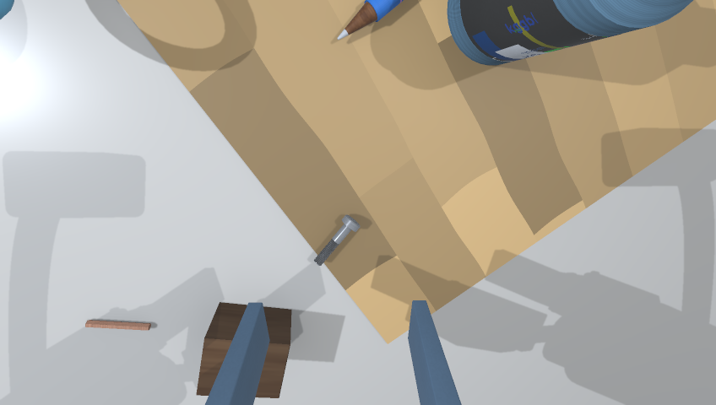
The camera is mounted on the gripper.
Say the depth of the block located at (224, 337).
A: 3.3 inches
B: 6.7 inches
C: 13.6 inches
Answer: B
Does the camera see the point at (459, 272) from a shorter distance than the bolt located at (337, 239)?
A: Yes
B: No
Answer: B
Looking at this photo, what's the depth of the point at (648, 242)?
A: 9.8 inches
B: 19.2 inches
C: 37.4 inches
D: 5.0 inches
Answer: A
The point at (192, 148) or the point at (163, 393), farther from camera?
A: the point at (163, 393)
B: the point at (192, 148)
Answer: A
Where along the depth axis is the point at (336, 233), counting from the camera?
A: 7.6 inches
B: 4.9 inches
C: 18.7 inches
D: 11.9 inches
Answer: A
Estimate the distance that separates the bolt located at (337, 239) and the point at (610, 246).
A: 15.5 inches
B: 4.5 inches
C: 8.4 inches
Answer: C
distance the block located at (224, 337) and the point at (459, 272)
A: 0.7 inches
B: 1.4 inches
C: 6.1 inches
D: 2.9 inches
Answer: C
